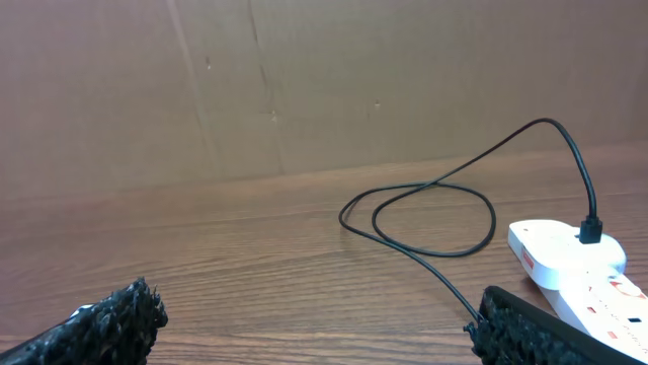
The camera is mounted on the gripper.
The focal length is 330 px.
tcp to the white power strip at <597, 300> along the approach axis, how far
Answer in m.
0.128 m.

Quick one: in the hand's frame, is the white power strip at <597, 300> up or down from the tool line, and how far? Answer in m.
0.125 m down.

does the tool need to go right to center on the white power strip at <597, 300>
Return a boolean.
True

